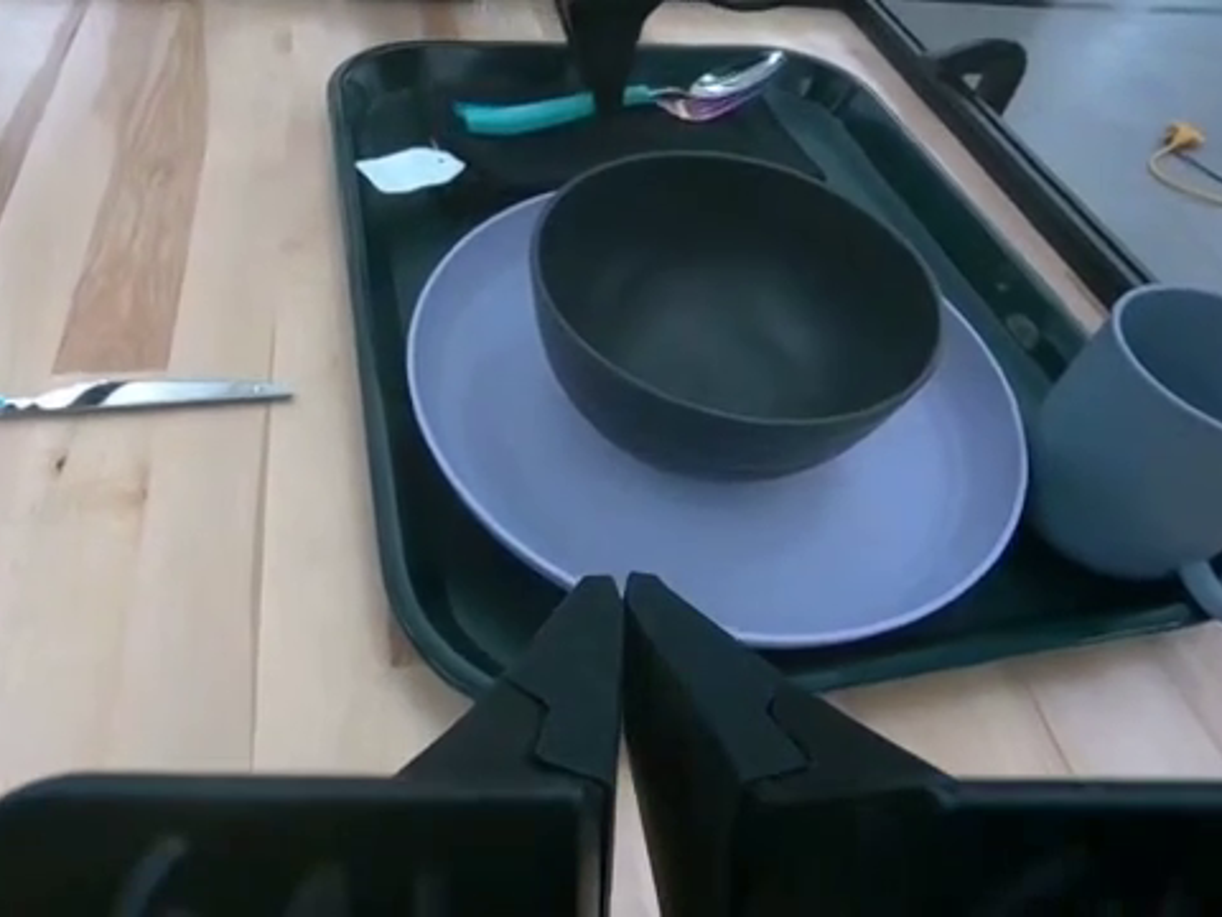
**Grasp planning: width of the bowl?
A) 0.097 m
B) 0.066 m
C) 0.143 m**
C)

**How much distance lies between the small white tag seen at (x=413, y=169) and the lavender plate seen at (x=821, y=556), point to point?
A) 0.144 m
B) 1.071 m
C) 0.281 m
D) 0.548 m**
C)

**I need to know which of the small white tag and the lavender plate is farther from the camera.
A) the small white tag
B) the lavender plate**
A)

